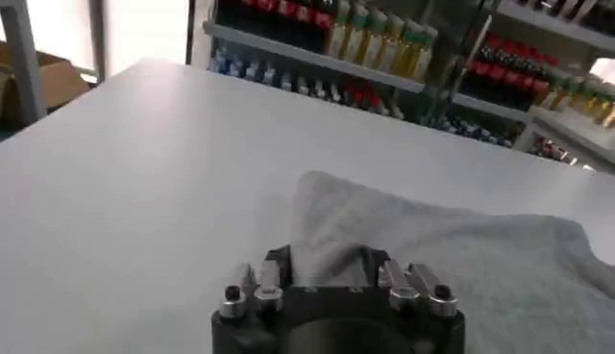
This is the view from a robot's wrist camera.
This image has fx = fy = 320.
Between the surface at [275, 56] and the surface at [533, 184], the greater distance from the camera belongs to the surface at [275, 56].
The segment joining the surface at [533, 184] and the surface at [275, 56] has a length of 119 cm.
The surface at [187, 224] has a depth from the camera of 24 cm.
Of the surface at [431, 198] and the surface at [215, 45], the lower depth value goes to the surface at [431, 198].
